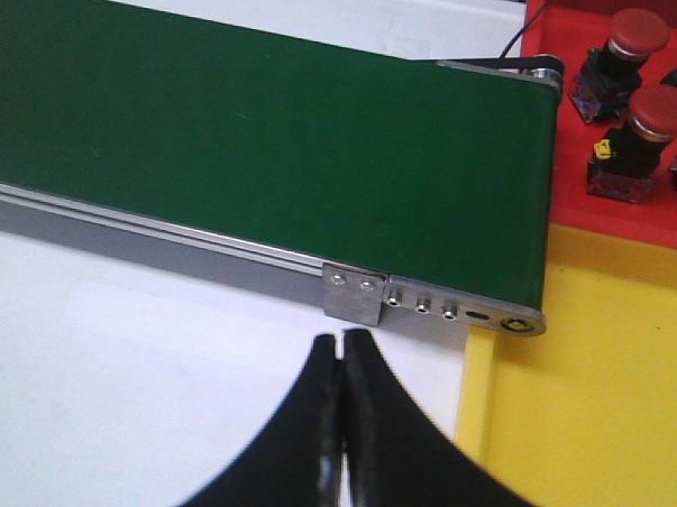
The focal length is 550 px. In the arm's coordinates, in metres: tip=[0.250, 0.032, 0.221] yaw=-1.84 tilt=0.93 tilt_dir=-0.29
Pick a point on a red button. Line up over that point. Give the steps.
Red button: at (639, 30)
Where the gripper would land: (342, 500)
Offset right in the picture ≈ 0.194 m
Offset up in the picture ≈ 0.260 m
Picture right, in the arm's axes = (cos(yaw), sin(yaw)) = (cos(-1.84), sin(-1.84)) = (-0.266, -0.964)
Picture up, in the arm's axes = (-sin(yaw), cos(yaw)) = (0.964, -0.266)
Move = offset right · picture right + offset up · picture up = 0.194 · (-0.266, -0.964) + 0.260 · (0.964, -0.266) = (0.199, -0.256) m
New position = tip + move = (0.250, 0.032) + (0.199, -0.256) = (0.449, -0.224) m
Length of the move = √(0.199² + (-0.256)²) = 0.324 m
Already lined up (within 0.02 m)? 0.324 ≥ 0.02, so no
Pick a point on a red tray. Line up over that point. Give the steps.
Red tray: at (572, 27)
Where the gripper would land: (342, 500)
Offset right in the picture ≈ 0.199 m
Offset up in the picture ≈ 0.355 m
Picture right, in the arm's axes = (cos(yaw), sin(yaw)) = (cos(-1.84), sin(-1.84)) = (-0.266, -0.964)
Picture up, in the arm's axes = (-sin(yaw), cos(yaw)) = (0.964, -0.266)
Move = offset right · picture right + offset up · picture up = 0.199 · (-0.266, -0.964) + 0.355 · (0.964, -0.266) = (0.289, -0.286) m
New position = tip + move = (0.250, 0.032) + (0.289, -0.286) = (0.539, -0.254) m
Length of the move = √(0.289² + (-0.286)²) = 0.407 m
Already lined up (within 0.02 m)? 0.407 ≥ 0.02, so no
